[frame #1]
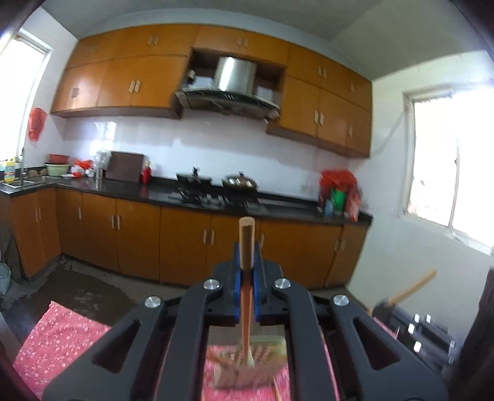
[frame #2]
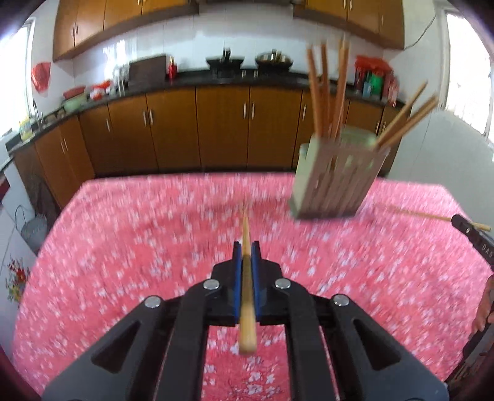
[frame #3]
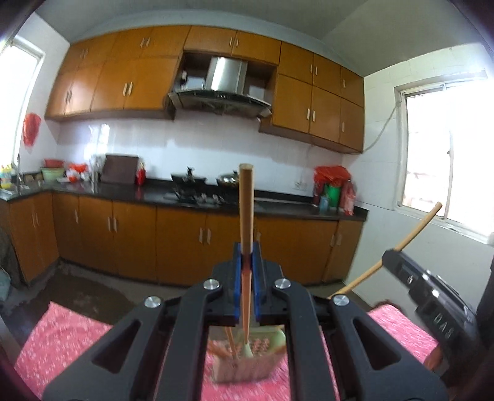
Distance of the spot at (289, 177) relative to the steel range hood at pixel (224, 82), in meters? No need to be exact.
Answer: 1.2
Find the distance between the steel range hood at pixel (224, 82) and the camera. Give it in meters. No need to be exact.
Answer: 1.4
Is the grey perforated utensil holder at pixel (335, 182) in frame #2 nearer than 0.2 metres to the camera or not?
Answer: Nope
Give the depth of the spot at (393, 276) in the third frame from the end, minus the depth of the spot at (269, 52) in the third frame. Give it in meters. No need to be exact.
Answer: -0.2
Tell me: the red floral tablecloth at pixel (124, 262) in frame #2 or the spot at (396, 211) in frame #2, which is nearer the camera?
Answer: red floral tablecloth at pixel (124, 262) in frame #2
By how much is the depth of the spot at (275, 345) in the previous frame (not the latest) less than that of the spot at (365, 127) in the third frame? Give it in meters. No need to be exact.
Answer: 1.6
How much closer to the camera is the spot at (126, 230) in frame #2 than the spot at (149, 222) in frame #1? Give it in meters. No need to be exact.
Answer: 1.0
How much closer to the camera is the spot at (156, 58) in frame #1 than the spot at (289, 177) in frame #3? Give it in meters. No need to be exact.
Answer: 0.8
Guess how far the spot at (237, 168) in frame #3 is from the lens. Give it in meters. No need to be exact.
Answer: 1.9
